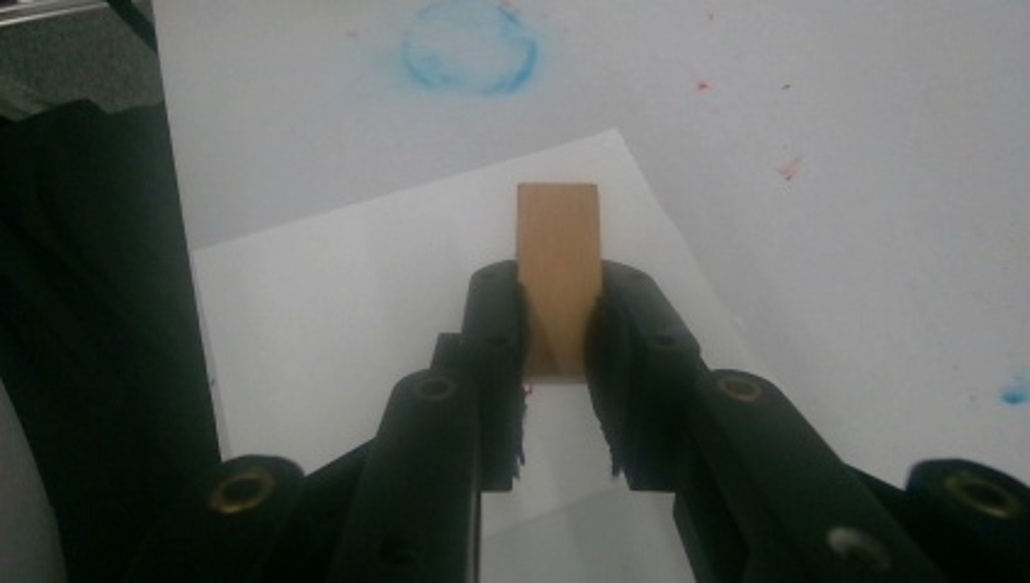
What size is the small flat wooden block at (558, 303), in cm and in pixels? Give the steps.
Physical span ~ 3.5 cm
Edges: (558, 183), (558, 375)
Span in the image = 375 - 183 = 192 px
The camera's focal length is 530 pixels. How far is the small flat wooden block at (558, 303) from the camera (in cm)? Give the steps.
Depth = focal length * physical span / span in the image = 530 * 3.5 / 192 = 9.7 cm
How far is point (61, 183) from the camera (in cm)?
19.3
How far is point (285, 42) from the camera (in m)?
0.187
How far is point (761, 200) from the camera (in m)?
0.176
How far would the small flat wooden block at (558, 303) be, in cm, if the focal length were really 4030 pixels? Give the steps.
Depth = focal length * physical span / span in the image = 4030 * 3.5 / 192 = 73.5 cm
